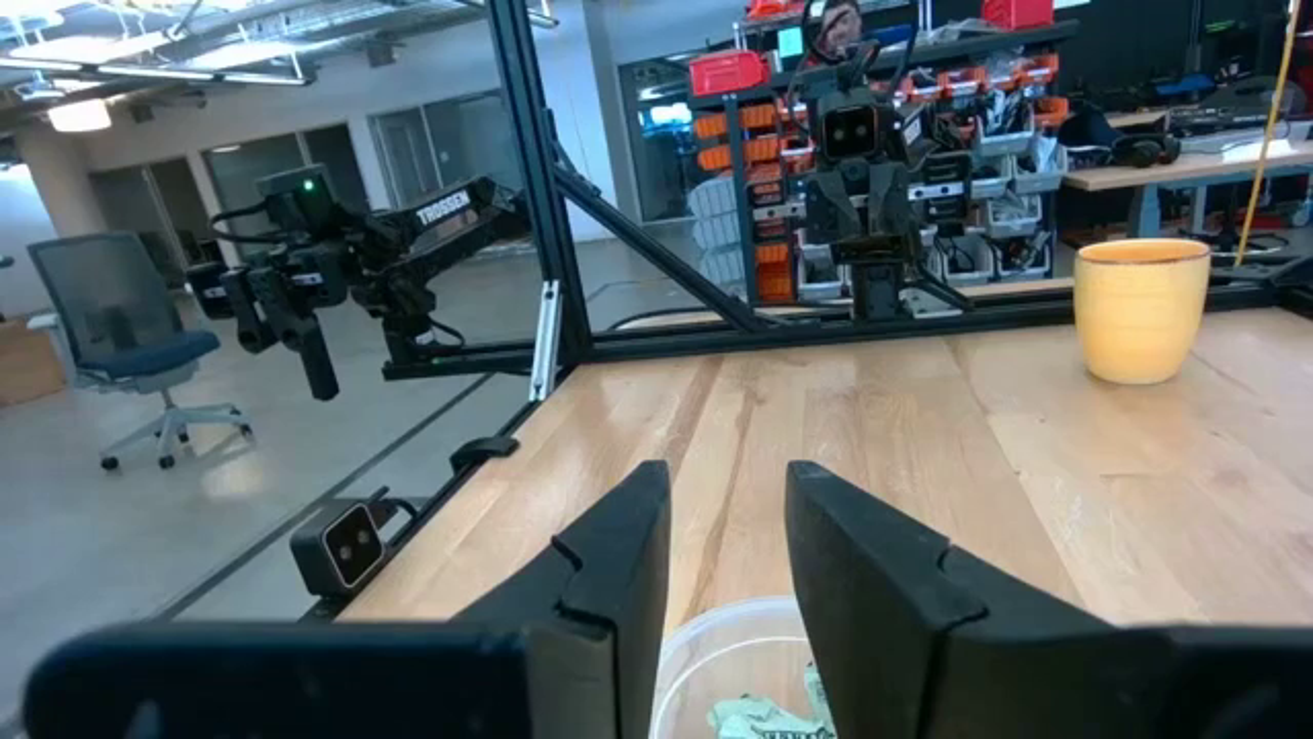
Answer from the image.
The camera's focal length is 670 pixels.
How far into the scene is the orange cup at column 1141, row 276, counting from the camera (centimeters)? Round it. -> Its depth is about 49cm.
